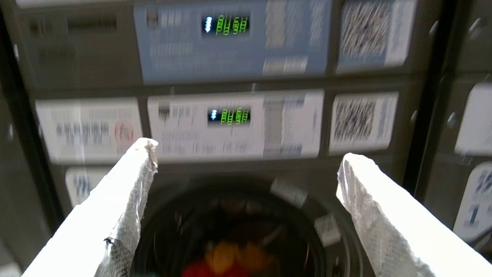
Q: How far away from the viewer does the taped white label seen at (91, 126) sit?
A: 0.487 m
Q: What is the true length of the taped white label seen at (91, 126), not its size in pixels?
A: 0.167 m
